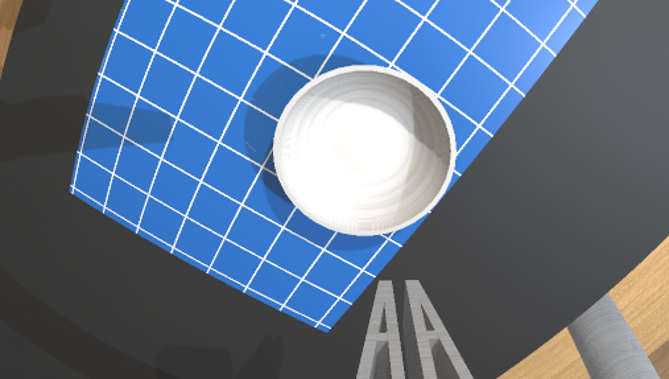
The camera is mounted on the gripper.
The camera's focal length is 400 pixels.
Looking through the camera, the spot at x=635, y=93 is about 20.9 cm away.
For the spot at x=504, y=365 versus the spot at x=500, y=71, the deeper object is the spot at x=504, y=365.
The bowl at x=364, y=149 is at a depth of 24.1 cm.
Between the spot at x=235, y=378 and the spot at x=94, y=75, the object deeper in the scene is the spot at x=235, y=378.
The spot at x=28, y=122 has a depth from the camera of 25.3 cm.
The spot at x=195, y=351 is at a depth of 34.4 cm.
